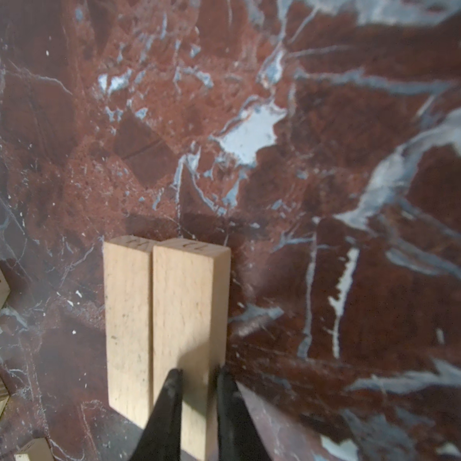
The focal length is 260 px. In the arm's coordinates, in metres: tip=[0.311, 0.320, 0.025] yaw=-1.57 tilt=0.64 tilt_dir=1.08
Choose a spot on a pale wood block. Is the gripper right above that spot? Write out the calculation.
Pale wood block: at (127, 252)
Spot straight below the gripper: (193, 380)
Gap right in the image ≈ -0.028 m
Gap up in the image ≈ 0.041 m
Image right, in the arm's axes = (cos(yaw), sin(yaw)) = (cos(-1.57), sin(-1.57)) = (0.001, -1.000)
Image up, in the arm's axes = (-sin(yaw), cos(yaw)) = (1.000, 0.001)
Move = gap right × image right + gap up × image up = -0.028 × (0.001, -1.000) + 0.041 × (1.000, 0.001) = (0.041, 0.028) m
New position = tip + move = (0.311, 0.320) + (0.041, 0.028) = (0.352, 0.348) m
Length of the move = √(0.041² + 0.028²) = 0.050 m
Lined up (within 0.02 m)? 0.050 ≥ 0.02, so no
